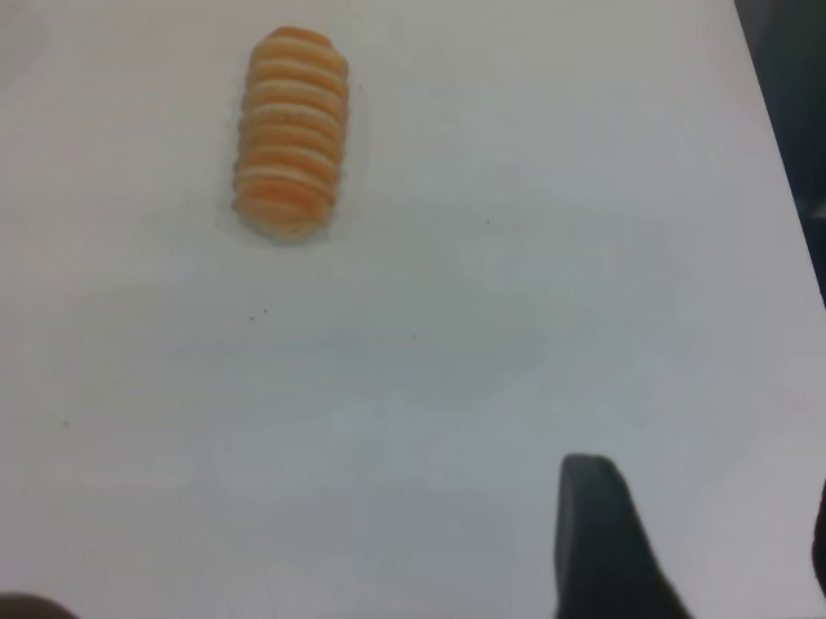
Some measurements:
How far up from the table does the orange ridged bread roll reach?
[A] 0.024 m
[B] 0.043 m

[B] 0.043 m

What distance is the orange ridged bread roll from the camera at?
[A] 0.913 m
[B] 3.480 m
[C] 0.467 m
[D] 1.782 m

[C] 0.467 m

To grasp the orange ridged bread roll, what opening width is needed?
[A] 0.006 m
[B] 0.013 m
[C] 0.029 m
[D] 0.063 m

[D] 0.063 m

